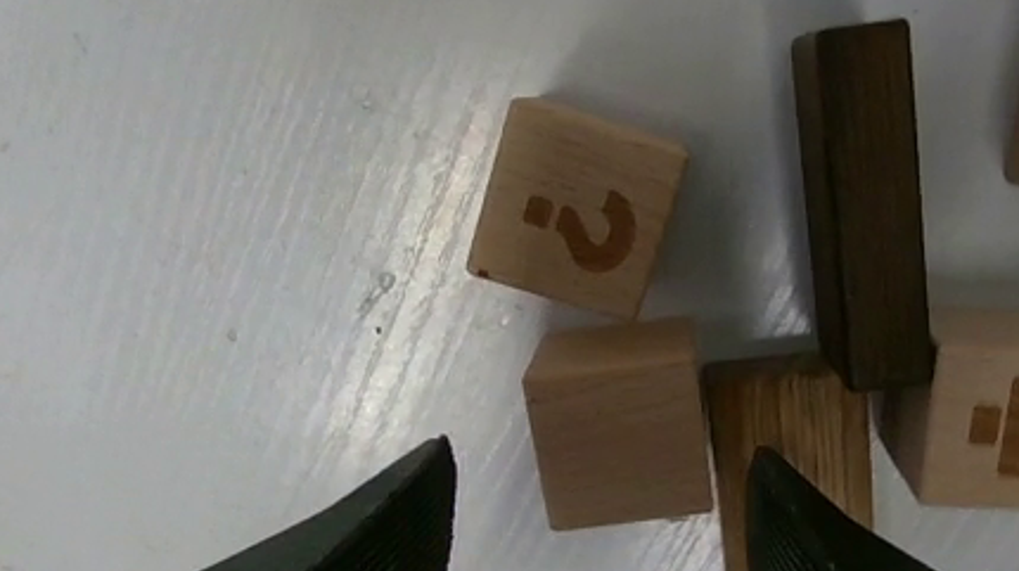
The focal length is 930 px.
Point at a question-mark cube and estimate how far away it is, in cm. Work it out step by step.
Location: (584, 185)
Edges: (548, 296), (603, 119)
Size in pixels = sqrt((603 - 548)^2 + (296 - 119)^2) = 185 px
Actual size ≈ 3.0 cm
Depth = focal length * actual size / size in pixels = 930 * 3.0 / 185 = 15.1 cm
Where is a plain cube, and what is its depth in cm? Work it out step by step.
Location: (612, 392)
Edges: (532, 435), (701, 415)
Size in pixels = sqrt((701 - 532)^2 + (435 - 415)^2) = 170 px
Actual size ≈ 2.9 cm
Depth = focal length * actual size / size in pixels = 930 * 2.9 / 170 = 15.9 cm
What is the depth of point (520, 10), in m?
0.169
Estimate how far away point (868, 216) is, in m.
0.150
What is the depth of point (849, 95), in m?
0.145
